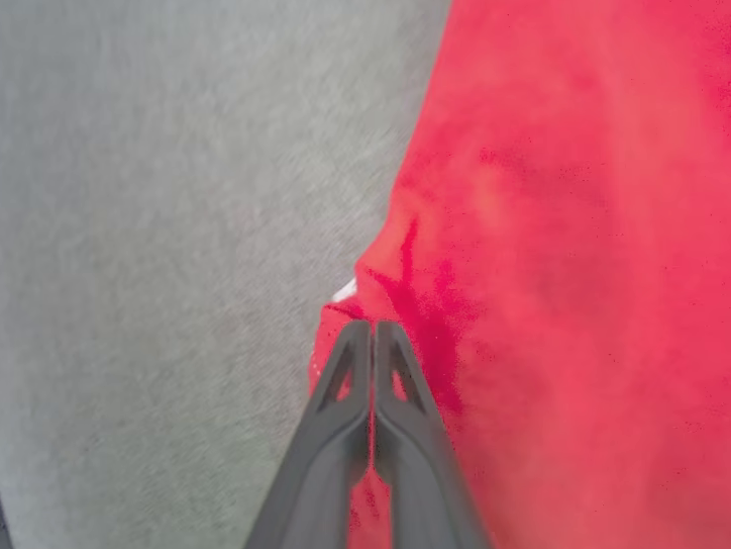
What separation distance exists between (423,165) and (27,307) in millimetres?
140

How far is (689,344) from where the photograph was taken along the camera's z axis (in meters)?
0.131

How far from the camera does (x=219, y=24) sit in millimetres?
162

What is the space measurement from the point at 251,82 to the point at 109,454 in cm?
12.7

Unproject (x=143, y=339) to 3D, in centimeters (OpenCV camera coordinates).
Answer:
(-7.0, 2.1, 16.0)

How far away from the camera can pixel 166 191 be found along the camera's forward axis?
0.161 meters

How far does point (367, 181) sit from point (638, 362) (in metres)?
0.090

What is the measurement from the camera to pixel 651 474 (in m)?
0.129

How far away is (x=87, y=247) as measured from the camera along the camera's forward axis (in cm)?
16.4

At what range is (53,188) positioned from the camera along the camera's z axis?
167mm

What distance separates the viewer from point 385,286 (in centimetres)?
13.3

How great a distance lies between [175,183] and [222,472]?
92mm

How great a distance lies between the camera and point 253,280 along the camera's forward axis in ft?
0.513

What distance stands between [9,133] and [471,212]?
6.35 inches

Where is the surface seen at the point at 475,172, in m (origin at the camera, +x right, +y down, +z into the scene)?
(0.029, -0.027, 0.133)

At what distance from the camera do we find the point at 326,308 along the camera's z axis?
0.149 meters

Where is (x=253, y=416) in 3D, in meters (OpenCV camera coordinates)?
(-0.034, 0.043, 0.155)

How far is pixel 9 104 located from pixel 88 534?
14.8 cm
